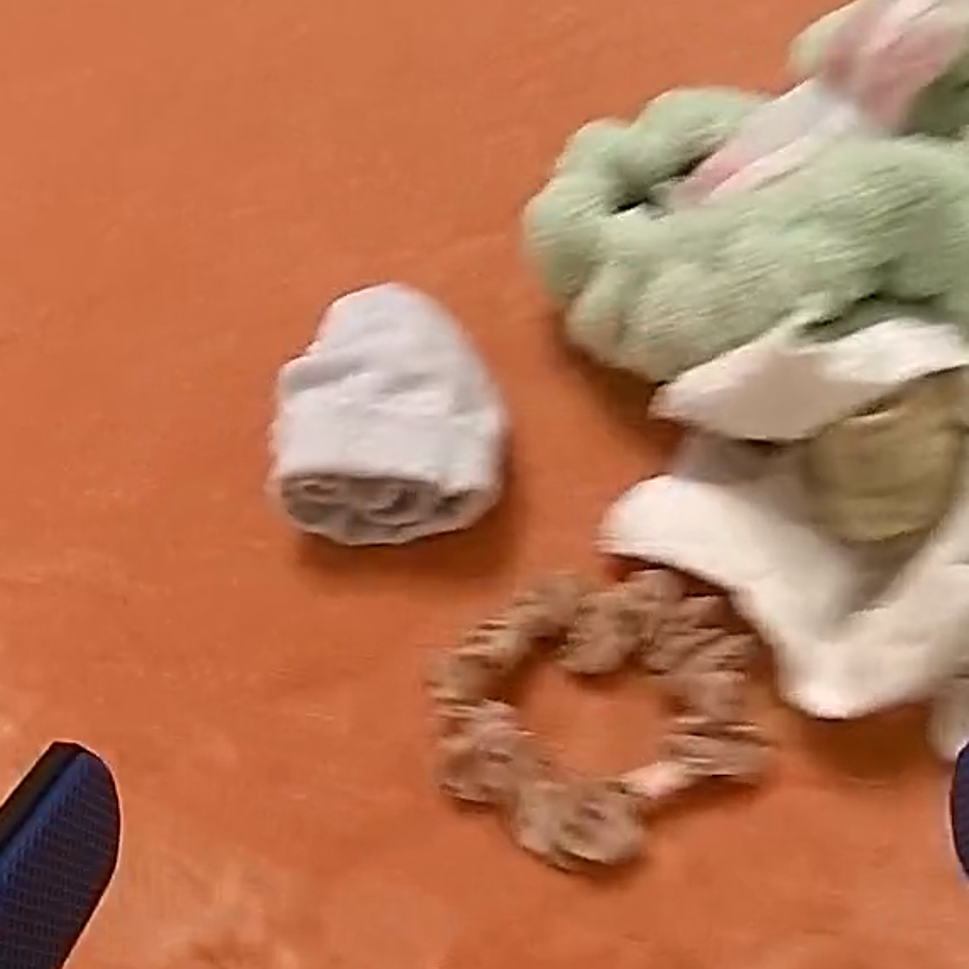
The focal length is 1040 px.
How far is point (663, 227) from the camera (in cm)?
25.5
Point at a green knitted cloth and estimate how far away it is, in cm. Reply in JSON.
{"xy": [846, 205], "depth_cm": 21.9}
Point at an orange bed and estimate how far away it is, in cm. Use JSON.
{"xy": [186, 104], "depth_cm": 42.2}
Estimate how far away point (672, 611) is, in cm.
24.7
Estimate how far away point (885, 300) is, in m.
0.235
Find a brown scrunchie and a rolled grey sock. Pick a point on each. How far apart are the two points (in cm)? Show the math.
Brown scrunchie: at (601, 721), depth ~ 24.3 cm
Rolled grey sock: at (389, 442), depth ~ 25.4 cm
Difference across the image ~ 8.4 cm
Depth difference = 25.4 - 24.3 = 1.1 cm
Total distance = sqrt(difference across the image**2 + depth difference**2) = sqrt(8.4**2 + 1.1**2) = 8.5 cm
